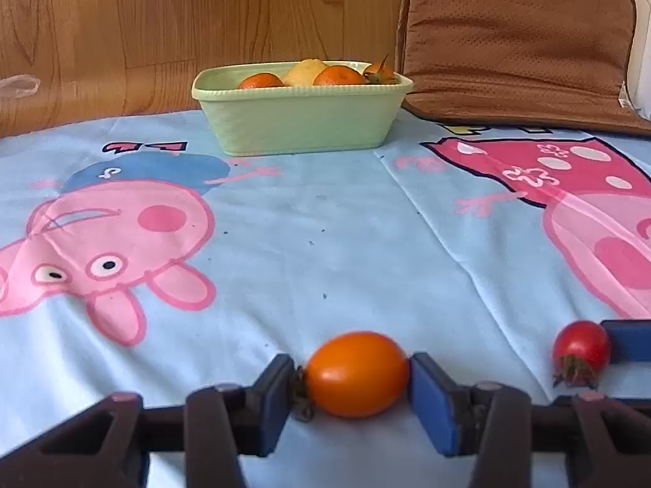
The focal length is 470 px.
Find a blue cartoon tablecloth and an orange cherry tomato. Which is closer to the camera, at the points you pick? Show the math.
Blue cartoon tablecloth: pixel (346, 233), depth ≈ 25.0 cm
Orange cherry tomato: pixel (357, 375), depth ≈ 14.2 cm
Compare the depths: 14.2 < 25.0
Answer: orange cherry tomato
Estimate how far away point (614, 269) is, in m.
0.234
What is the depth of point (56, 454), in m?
0.062
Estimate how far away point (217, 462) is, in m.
0.071
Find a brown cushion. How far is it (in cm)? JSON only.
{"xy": [523, 32], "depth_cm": 54.1}
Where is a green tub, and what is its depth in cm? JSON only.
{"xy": [301, 111], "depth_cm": 32.5}
